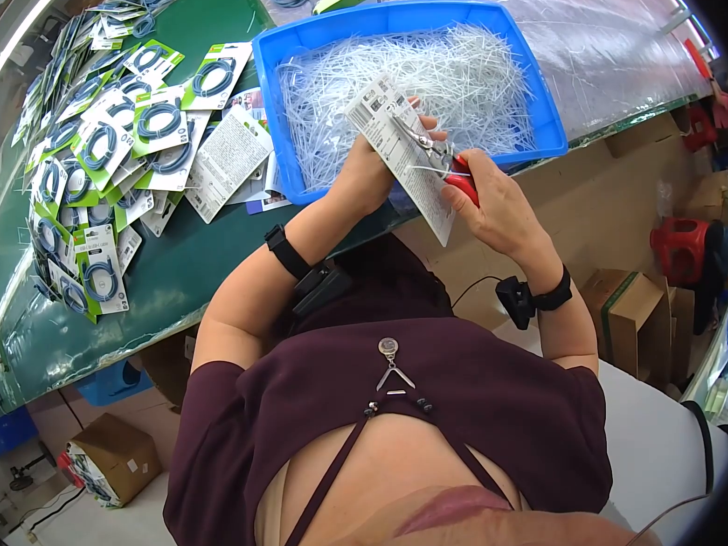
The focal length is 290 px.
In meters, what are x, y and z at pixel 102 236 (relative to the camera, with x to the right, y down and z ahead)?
(-0.488, -0.066, 0.367)

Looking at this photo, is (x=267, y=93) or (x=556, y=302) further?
(x=267, y=93)

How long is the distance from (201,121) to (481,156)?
0.429 m

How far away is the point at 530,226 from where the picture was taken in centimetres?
26.4

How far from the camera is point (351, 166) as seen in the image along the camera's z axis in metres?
0.270

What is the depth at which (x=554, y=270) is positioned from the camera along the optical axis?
0.270m

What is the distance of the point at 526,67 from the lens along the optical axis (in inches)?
12.61

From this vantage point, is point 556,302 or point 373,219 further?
point 373,219

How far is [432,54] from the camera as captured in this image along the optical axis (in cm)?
32.6

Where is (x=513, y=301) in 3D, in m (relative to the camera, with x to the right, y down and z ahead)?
(0.187, 0.036, 0.321)

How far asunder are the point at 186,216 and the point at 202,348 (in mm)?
254

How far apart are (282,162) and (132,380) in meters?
1.330

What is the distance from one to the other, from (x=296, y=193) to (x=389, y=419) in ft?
0.923

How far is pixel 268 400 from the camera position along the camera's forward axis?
7.32 inches

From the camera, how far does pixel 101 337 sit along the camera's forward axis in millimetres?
446

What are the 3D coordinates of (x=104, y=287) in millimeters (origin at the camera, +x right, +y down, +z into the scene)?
(-506, 33, 391)

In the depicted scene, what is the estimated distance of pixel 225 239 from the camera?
1.376 feet

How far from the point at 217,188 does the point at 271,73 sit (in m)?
0.202

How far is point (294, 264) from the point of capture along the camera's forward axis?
30.4cm

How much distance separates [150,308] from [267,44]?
0.516 metres
